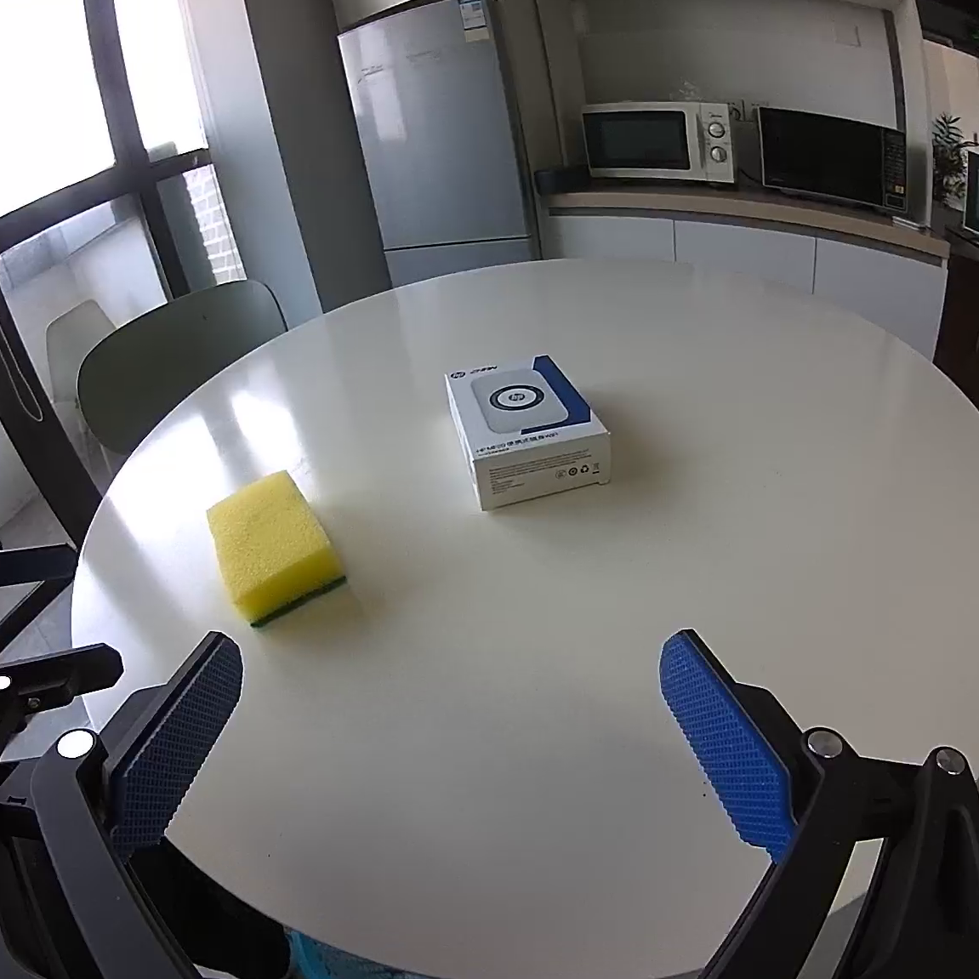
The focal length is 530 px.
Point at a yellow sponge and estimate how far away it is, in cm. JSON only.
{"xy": [276, 554], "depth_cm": 24.3}
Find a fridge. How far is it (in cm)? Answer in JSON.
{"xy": [427, 90], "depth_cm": 115.6}
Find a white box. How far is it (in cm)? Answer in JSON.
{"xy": [531, 440], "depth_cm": 26.9}
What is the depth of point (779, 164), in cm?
99.8
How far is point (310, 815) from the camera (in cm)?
16.2
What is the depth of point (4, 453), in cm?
186.7
